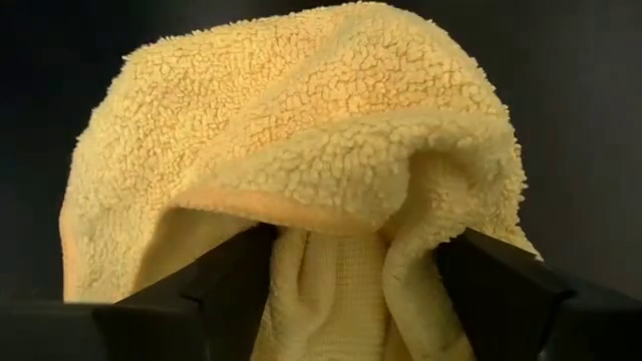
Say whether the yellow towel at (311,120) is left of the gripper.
yep
